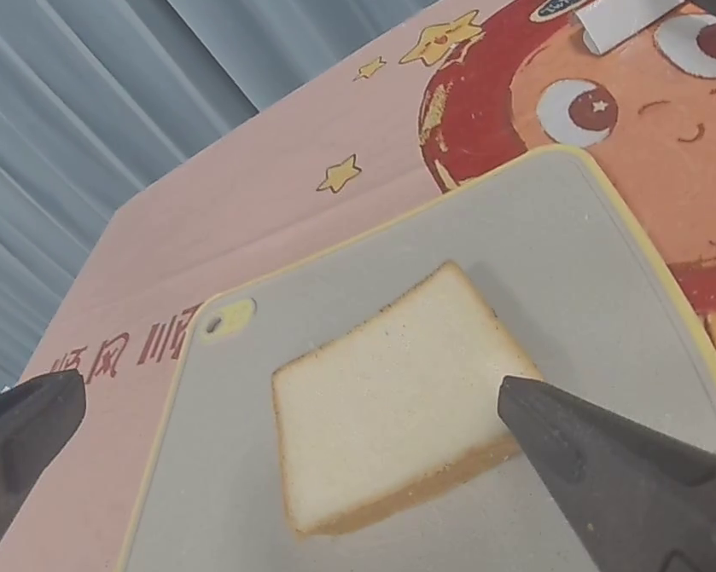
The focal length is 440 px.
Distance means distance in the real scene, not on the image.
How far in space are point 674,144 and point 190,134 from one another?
1.087 meters

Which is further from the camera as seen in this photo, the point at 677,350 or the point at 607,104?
the point at 607,104

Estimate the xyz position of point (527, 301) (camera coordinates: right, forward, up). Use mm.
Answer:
(65, 171, -8)

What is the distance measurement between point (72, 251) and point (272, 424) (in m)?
1.561

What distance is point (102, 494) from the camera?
0.238 m

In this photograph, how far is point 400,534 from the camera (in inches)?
5.79

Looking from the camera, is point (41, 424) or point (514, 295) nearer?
point (41, 424)

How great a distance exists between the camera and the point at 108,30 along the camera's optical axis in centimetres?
80.1

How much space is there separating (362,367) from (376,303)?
4.1 centimetres

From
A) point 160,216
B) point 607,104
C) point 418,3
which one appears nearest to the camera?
point 607,104

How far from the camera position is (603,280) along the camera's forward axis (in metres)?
0.156

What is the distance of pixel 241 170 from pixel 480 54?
250 mm

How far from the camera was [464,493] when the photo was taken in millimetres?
144

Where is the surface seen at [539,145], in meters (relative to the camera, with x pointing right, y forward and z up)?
(0.095, 0.215, 0.068)

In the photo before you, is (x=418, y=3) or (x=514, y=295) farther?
(x=418, y=3)

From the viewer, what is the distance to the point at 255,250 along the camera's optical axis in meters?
0.312

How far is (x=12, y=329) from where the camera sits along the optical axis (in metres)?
1.832

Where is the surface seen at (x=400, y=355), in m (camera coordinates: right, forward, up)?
(0.017, 0.177, -0.027)

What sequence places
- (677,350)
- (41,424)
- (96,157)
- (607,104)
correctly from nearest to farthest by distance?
(41,424), (677,350), (607,104), (96,157)

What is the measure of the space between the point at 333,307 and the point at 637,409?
0.144 meters

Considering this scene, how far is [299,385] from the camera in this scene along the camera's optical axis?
19.5 cm

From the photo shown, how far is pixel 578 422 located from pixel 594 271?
91mm

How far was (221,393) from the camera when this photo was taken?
0.237 m
